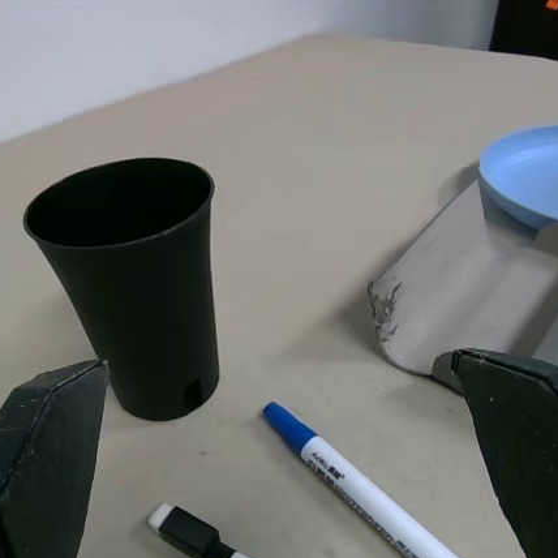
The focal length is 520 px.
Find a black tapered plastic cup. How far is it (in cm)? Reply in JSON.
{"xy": [134, 279], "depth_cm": 19.6}
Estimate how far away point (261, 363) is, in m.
0.28
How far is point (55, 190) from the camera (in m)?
0.22
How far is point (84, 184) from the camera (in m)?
0.23
